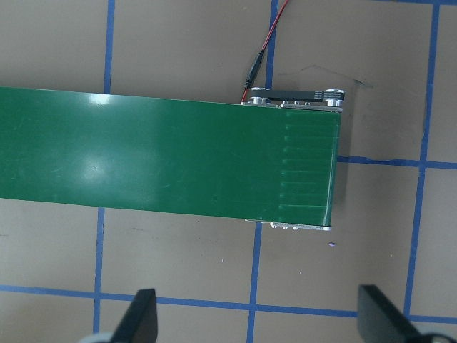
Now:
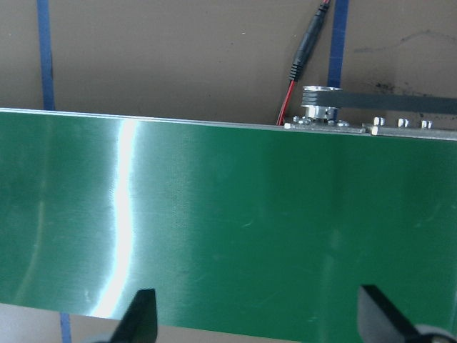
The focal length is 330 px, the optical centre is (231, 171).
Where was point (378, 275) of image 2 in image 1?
[288, 179]
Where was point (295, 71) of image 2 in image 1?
[247, 83]
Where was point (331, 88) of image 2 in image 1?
[263, 88]
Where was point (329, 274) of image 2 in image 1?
[264, 179]
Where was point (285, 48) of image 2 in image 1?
[242, 71]
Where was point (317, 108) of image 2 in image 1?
[258, 98]
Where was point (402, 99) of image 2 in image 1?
[295, 92]
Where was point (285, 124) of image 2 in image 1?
[241, 103]
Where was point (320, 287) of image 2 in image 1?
[260, 187]
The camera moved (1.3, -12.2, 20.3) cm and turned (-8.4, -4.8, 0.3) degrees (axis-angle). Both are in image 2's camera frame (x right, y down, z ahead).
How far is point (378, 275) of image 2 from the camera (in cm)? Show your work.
In image 1: (288, 179)
Lens distortion: small
With the camera's turn undone = (288, 179) rotated by (8.4, 4.8, -0.3) degrees = (317, 130)
Shift in y = 130 - 275 = -145 px
Pixels from centre = 130 - 171 = -41 px
Depth = (focal length * move down - pixels from centre * move ahead) / shift = (330 * (-12.2) - (-41) * 20.3) / (-145) = (-4026 - (-832.3)) / (-145) = -3193.7 / (-145) = 22.0 cm
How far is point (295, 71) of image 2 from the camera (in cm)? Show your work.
In image 1: (247, 83)
Lens distortion: small
With the camera's turn undone = (247, 83) rotated by (8.4, 4.8, -0.3) degrees = (276, 28)
Shift in y = 28 - 71 = -43 px
Pixels from centre = 28 - 171 = -143 px
Depth = (focal length * move down - pixels from centre * move ahead) / shift = (330 * (-12.2) - (-143) * 20.3) / (-43) = (-4026 - (-2902.9)) / (-43) = -1123.1 / (-43) = 26.1 cm
